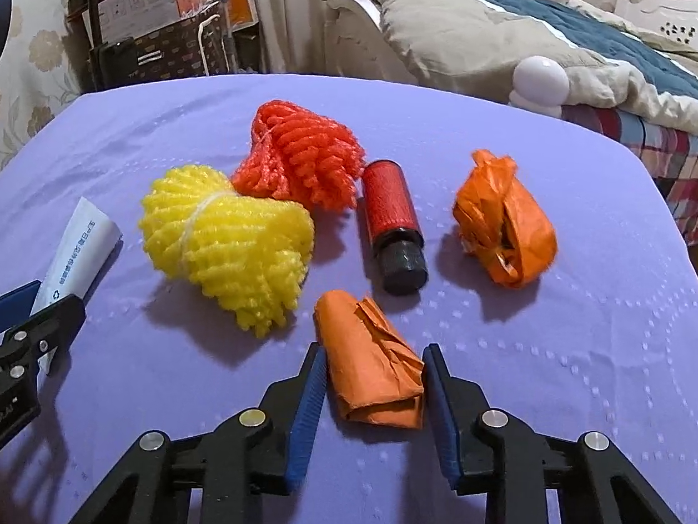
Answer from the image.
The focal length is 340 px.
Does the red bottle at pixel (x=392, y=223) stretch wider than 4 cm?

no

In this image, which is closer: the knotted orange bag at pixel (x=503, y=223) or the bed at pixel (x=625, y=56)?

Of the knotted orange bag at pixel (x=503, y=223) and the bed at pixel (x=625, y=56), the lower depth value goes to the knotted orange bag.

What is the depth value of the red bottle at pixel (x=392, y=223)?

Seen from the camera, the red bottle at pixel (x=392, y=223) lies at a depth of 0.14 m.

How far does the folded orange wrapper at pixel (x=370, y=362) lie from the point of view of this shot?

The estimated depth of the folded orange wrapper at pixel (x=370, y=362) from the camera is 0.11 m.

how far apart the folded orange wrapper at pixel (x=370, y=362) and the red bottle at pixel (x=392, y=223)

The folded orange wrapper at pixel (x=370, y=362) and the red bottle at pixel (x=392, y=223) are 0.06 m apart.

